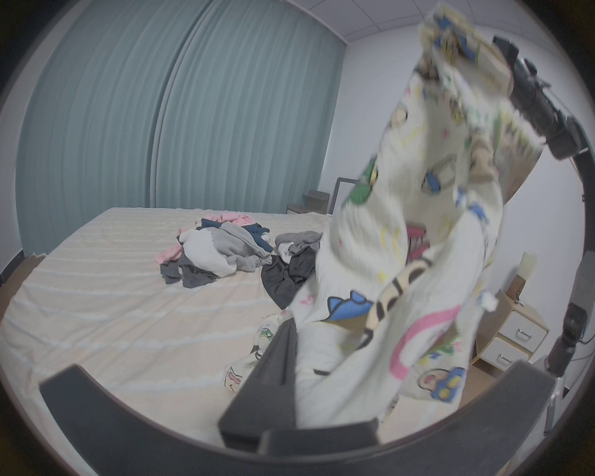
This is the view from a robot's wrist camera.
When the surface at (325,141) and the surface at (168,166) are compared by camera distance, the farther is the surface at (325,141).
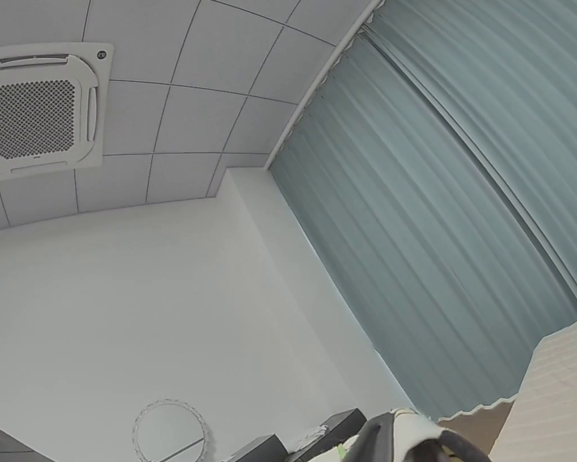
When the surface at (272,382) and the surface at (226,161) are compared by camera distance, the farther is the surface at (226,161).
